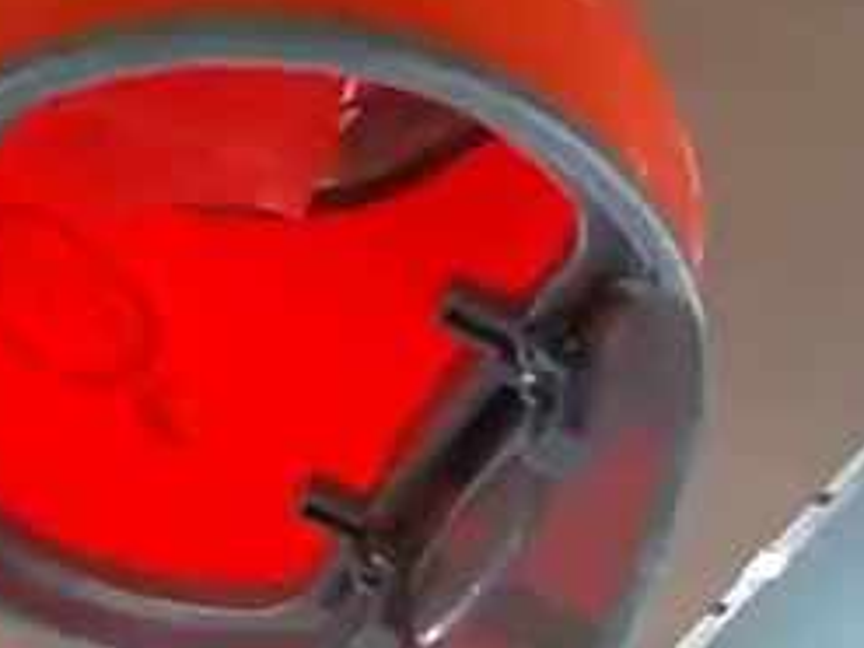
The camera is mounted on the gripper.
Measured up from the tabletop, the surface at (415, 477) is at nineteen centimetres.
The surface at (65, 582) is twenty centimetres above the tabletop.
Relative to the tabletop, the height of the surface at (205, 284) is six centimetres.
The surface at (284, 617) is twenty centimetres above the tabletop.
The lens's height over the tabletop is thirty-eight centimetres.
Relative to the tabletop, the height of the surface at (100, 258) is seven centimetres.
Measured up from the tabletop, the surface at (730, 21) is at zero centimetres.
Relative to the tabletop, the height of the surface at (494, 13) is nineteen centimetres.
